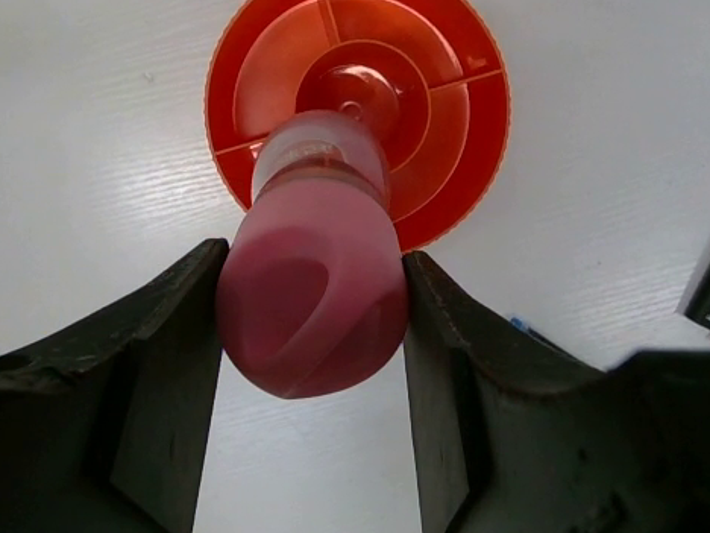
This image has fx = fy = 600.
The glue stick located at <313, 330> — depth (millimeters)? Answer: 124 mm
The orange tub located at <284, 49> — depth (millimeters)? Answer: 306 mm
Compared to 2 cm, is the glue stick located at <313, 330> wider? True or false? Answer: True
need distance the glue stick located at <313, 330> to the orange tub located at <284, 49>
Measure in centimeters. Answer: 21 cm
